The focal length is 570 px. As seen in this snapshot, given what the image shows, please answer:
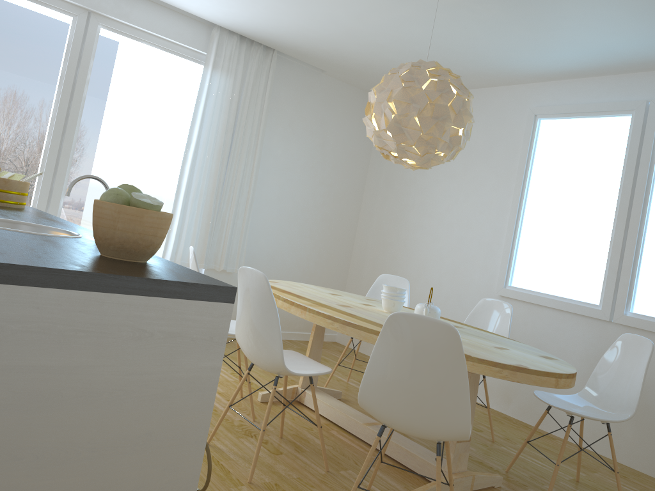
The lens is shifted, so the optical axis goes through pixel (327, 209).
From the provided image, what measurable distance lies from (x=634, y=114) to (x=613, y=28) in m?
0.83

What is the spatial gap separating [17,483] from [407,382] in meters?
1.30

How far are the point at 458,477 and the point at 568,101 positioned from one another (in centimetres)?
307

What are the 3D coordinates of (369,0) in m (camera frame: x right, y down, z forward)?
(0.28, -1.40, 3.78)

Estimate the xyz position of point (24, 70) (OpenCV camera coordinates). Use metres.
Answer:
(-2.22, -1.03, 4.15)

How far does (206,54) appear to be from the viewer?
4889mm

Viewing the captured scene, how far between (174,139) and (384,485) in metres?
3.34

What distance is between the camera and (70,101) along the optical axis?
438 centimetres

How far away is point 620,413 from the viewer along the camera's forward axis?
2947mm

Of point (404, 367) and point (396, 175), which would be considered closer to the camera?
point (404, 367)

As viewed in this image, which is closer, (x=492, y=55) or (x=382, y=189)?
(x=492, y=55)

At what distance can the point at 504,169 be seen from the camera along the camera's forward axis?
191 inches

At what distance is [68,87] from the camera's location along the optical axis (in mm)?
4315

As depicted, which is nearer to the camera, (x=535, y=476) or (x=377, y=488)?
(x=377, y=488)

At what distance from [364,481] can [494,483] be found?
0.72 metres

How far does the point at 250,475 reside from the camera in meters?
2.45

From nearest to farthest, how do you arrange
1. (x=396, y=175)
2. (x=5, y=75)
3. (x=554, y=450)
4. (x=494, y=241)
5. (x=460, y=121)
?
(x=460, y=121), (x=554, y=450), (x=5, y=75), (x=494, y=241), (x=396, y=175)

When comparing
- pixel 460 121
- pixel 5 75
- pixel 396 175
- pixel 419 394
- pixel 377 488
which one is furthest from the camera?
pixel 396 175

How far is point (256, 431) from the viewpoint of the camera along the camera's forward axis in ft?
10.0

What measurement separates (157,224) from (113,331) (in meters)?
0.35

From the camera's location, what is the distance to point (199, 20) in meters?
4.84

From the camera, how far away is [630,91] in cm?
413

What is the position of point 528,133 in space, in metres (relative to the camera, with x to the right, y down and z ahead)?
(1.66, -0.63, 4.68)
